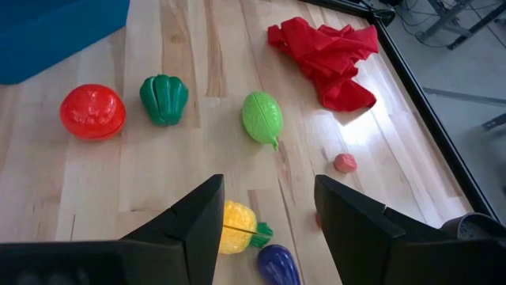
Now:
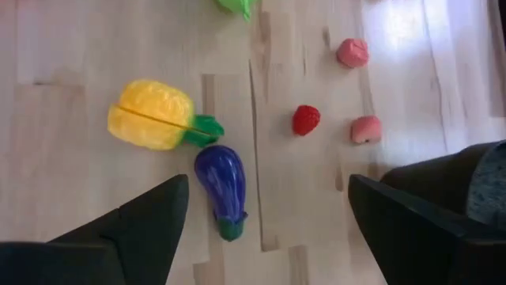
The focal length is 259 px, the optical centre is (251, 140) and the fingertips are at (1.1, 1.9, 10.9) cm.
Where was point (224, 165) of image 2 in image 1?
[282, 259]
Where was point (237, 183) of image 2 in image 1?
[295, 272]
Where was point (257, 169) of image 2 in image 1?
[298, 260]
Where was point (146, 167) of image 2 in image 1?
[216, 269]
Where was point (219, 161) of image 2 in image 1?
[277, 257]
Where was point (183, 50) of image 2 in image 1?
[232, 173]
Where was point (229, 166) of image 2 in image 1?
[286, 259]
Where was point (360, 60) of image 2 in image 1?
[352, 168]
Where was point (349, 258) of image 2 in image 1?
out of view
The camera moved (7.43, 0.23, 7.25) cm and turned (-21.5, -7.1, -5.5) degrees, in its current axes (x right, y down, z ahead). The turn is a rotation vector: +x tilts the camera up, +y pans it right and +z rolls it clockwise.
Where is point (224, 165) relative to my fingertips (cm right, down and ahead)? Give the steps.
Same point in image 1: (282, 259)
Lens distortion: small
Corrected for the turn = (282, 259) rotated by (21.5, 7.1, 5.5) degrees = (305, 159)
Shift in x = 305 − 224 = 81 px
Pixels from centre = 305 − 251 = 54 px
Depth = (focal length × move right − pixels from centre × move ahead) / shift = (259 × 7.43 − 54 × 7.25) / 81 = (1924.37 − 391.5) / 81 = 1532.87 / 81 = 18.9 cm
Right of the camera = (x − centre x) × depth / focal length = (224 − 251) × 18.9 / 259 = -2.0 cm
Down from the camera = (y − centre y) × depth / focal length = (165 − 140) × 18.9 / 259 = 1.8 cm
Offset = (right, down, depth) − fingertips = (-2.0, 1.8, 18.9) − (1.1, 1.9, 10.9) = (-3.1, -0.1, 8.0) cm
Is that point where the fingertips would close? no
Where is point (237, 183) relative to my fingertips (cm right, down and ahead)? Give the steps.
Same point in image 1: (295, 272)
Lens distortion: small
Corrected for the turn = (295, 272) rotated by (21.5, 7.1, 5.5) degrees = (315, 171)
Shift in x = 315 − 237 = 78 px
Pixels from centre = 315 − 251 = 64 px
Depth = (focal length × move right − pixels from centre × move ahead) / shift = (259 × 7.43 − 64 × 7.25) / 78 = (1924.37 − 464) / 78 = 1460.37 / 78 = 18.7 cm
Right of the camera = (x − centre x) × depth / focal length = (237 − 251) × 18.7 / 259 = -1.0 cm
Down from the camera = (y − centre y) × depth / focal length = (183 − 140) × 18.7 / 259 = 3.1 cm
Offset = (right, down, depth) − fingertips = (-1.0, 3.1, 18.7) − (1.1, 1.9, 10.9) = (-2.1, 1.2, 7.8) cm
Is that point where the fingertips would close? no
